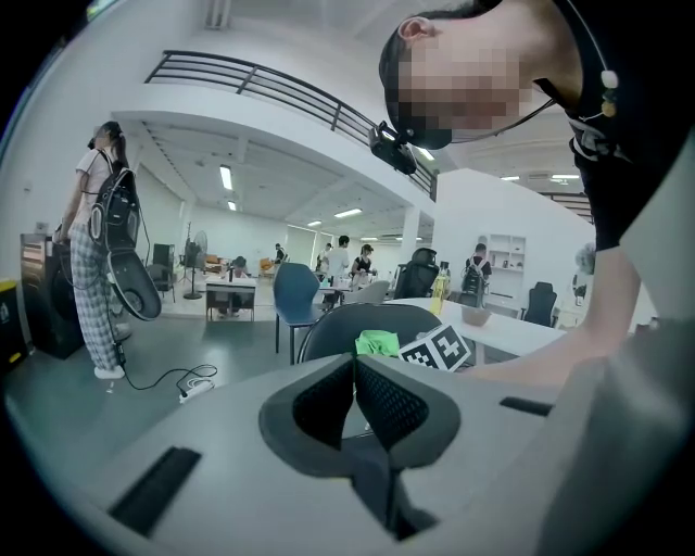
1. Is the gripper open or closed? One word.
Closed
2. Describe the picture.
A wide-angle view past a dark gripper shows a person with a head-mounted device leaning in close, with other people, tables and chairs in a bright white room behind.
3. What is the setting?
It is a large indoor workspace with white walls, a railed upper level, tables and chairs.
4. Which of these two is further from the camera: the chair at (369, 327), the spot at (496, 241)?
I think the spot at (496, 241).
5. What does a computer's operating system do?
It manages the computer's hardware and lets other programs run on it.
